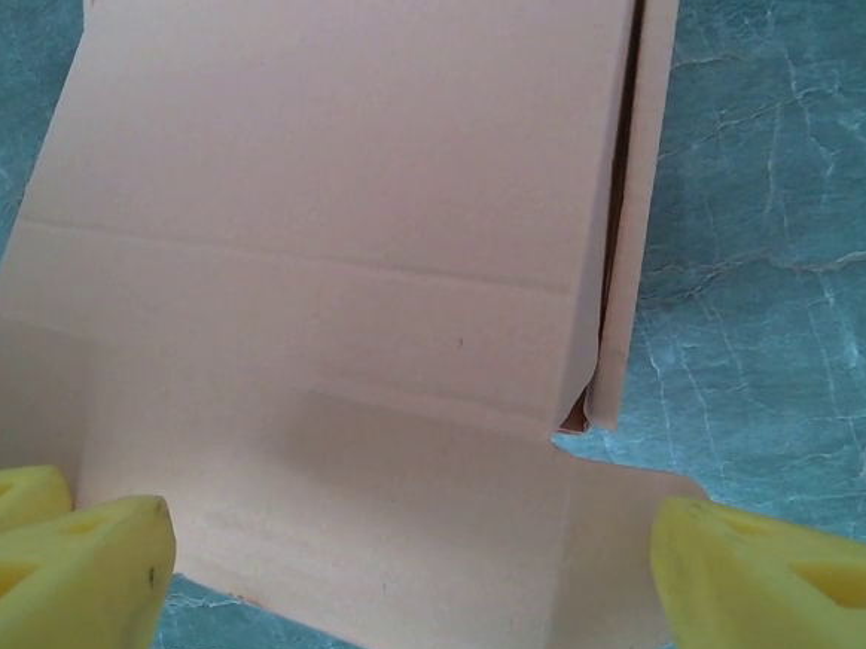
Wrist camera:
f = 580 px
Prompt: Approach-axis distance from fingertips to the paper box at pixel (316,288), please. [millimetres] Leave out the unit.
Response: 34

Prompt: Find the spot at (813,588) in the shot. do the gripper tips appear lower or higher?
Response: higher

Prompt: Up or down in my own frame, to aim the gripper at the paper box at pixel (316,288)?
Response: up

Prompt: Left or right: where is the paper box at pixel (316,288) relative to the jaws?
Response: left

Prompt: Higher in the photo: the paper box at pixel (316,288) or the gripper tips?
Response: the paper box at pixel (316,288)

